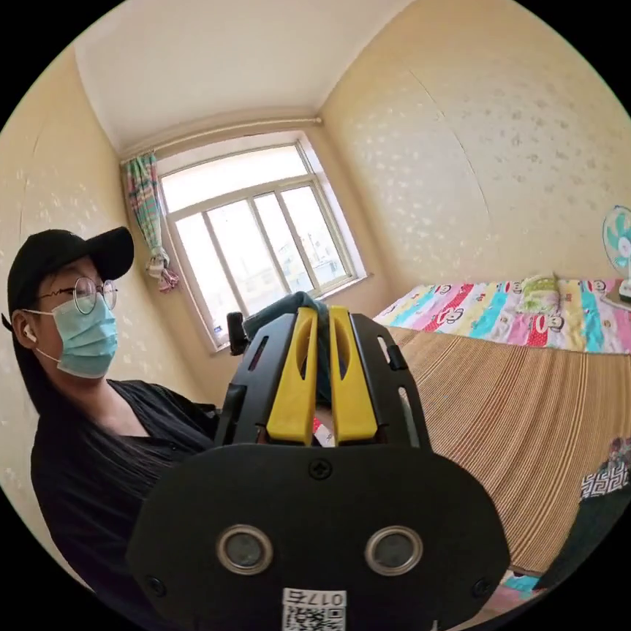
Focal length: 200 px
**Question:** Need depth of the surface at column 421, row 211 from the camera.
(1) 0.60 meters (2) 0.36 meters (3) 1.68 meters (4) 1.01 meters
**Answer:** 3

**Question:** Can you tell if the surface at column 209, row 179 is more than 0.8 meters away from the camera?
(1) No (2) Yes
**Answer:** 2

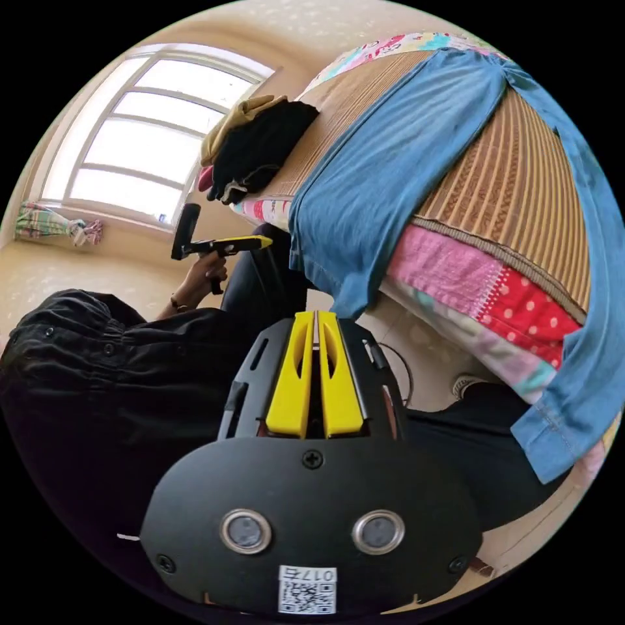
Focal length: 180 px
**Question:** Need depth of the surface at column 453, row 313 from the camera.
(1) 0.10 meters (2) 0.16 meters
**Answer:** 2

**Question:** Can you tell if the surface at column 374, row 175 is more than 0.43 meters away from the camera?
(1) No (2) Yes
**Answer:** 1

